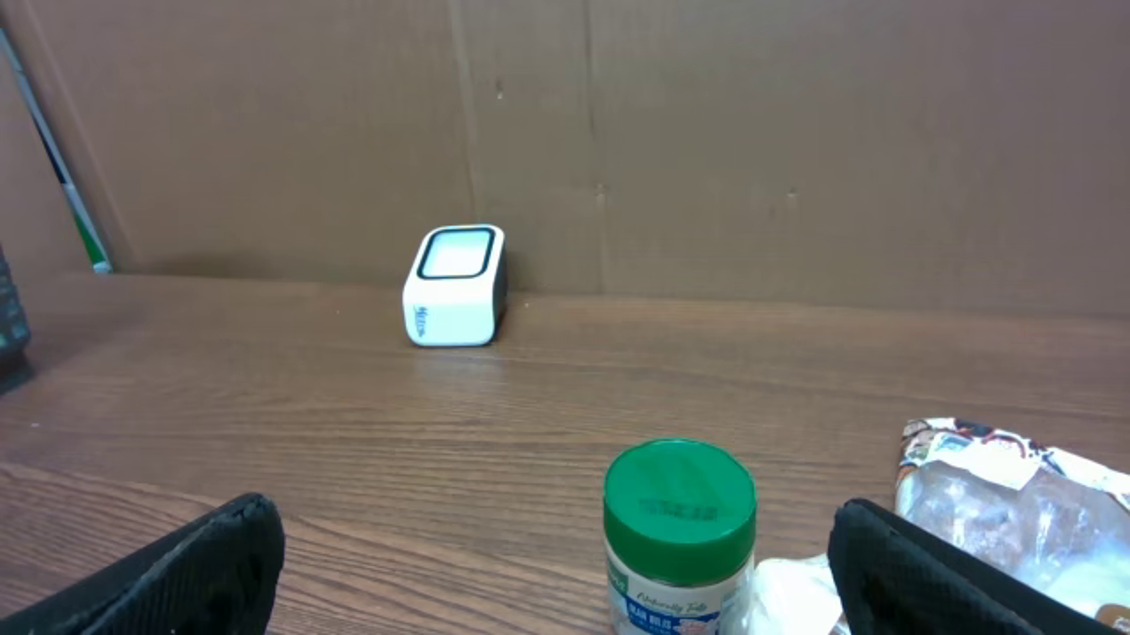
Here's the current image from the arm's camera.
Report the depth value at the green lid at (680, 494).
about 24 centimeters
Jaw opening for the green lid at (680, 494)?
about 6 centimeters
